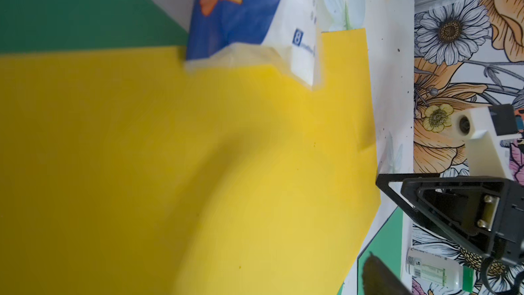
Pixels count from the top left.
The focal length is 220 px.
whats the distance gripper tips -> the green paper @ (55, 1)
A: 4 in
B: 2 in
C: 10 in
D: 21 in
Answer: A: 4 in
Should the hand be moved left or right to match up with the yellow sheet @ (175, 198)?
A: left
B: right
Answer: A: left
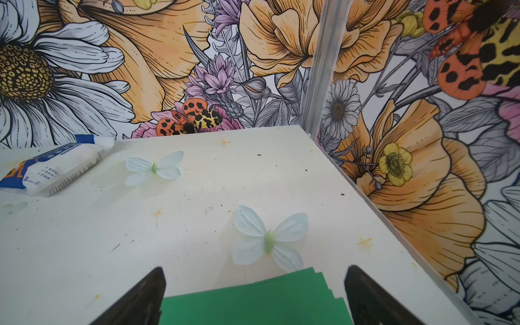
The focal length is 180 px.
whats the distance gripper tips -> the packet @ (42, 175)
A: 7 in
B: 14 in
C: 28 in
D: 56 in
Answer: B: 14 in
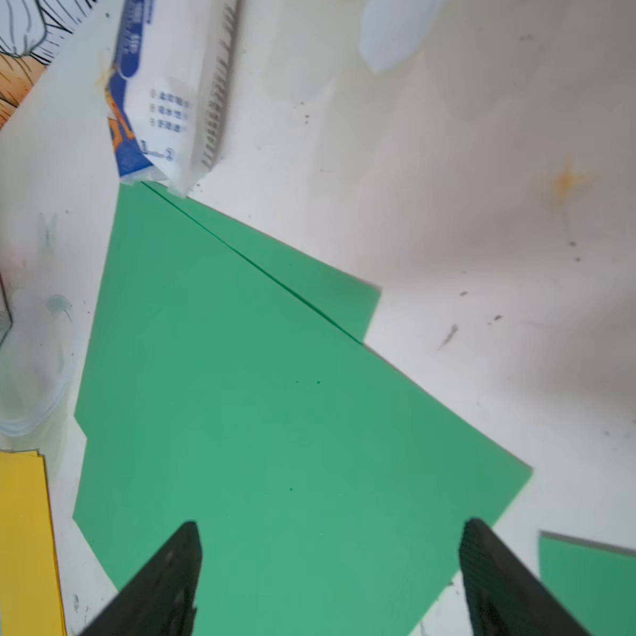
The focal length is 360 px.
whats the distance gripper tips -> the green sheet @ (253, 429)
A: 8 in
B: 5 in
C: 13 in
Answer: B: 5 in
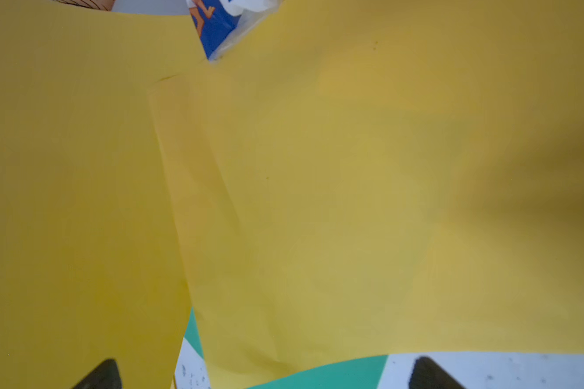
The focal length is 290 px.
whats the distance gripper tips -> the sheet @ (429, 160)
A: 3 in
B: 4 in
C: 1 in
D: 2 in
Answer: B: 4 in
